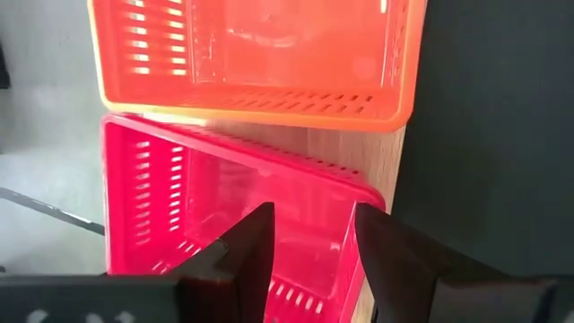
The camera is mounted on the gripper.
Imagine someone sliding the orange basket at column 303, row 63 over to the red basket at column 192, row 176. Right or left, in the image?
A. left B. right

A

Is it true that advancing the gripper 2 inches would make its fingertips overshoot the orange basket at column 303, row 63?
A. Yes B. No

B

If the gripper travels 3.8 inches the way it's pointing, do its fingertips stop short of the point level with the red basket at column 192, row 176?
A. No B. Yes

B

